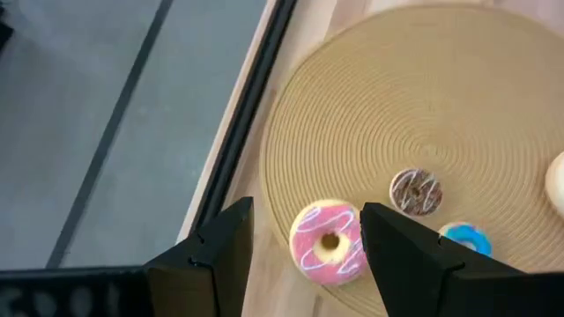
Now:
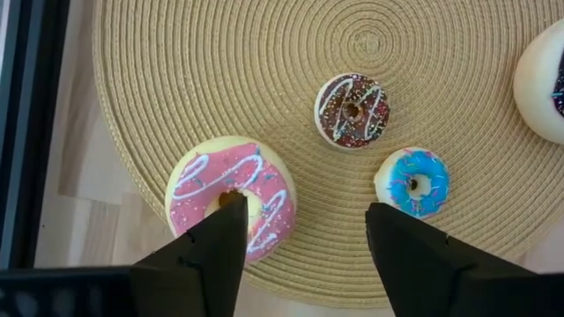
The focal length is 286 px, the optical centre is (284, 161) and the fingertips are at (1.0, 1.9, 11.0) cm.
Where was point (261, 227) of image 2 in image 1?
[348, 258]
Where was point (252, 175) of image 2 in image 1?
[346, 223]
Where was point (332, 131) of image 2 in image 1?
[400, 203]
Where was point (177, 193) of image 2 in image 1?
[300, 228]
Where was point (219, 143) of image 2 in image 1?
[328, 201]
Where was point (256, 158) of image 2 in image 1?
[350, 213]
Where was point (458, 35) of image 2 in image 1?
[497, 148]
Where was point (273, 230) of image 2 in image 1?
[357, 261]
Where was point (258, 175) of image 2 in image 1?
[350, 224]
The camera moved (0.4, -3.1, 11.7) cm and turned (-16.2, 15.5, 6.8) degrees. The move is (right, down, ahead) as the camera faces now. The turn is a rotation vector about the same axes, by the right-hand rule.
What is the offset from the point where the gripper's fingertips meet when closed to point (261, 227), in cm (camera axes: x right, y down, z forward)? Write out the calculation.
In image 1: (348, 258)
Lens distortion: small
With the camera's turn undone = (348, 258) rotated by (16.2, -15.5, -6.8) degrees = (274, 169)
Parallax in y = 169 - 227 = -58 px
Pixels from centre = 169 - 161 = 8 px
Depth = (focal length * move down - pixels from centre * move ahead) / parallax = (286 * (-3.1) - 8 * 11.7) / (-58) = (-886.6 - 93.6) / (-58) = -980.2 / (-58) = 16.9 cm
Right of the camera = (x - centre x) * depth / focal length = (261 - 284) * 16.9 / 286 = -1.4 cm
Down from the camera = (y - centre y) * depth / focal length = (227 - 161) * 16.9 / 286 = 3.9 cm
Offset = (right, down, depth) - fingertips = (-1.4, 3.9, 16.9) - (1.0, 1.9, 11.0) = (-2.4, 2.0, 5.9) cm
Would the fingertips close on that exact spot? no
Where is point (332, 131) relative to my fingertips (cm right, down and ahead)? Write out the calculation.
In image 1: (400, 203)
Lens distortion: small, but the shift is too small to rely on once the turn is undone
Estimated depth ~ 18.0 cm
Right of the camera = (x - centre x) * depth / focal length = (332 - 284) * 18.0 / 286 = 3.0 cm
Down from the camera = (y - centre y) * depth / focal length = (131 - 161) * 18.0 / 286 = -1.9 cm
Offset = (right, down, depth) - fingertips = (3.0, -1.9, 18.0) - (1.0, 1.9, 11.0) = (2.0, -3.8, 7.0) cm
Would the fingertips close on that exact spot? no
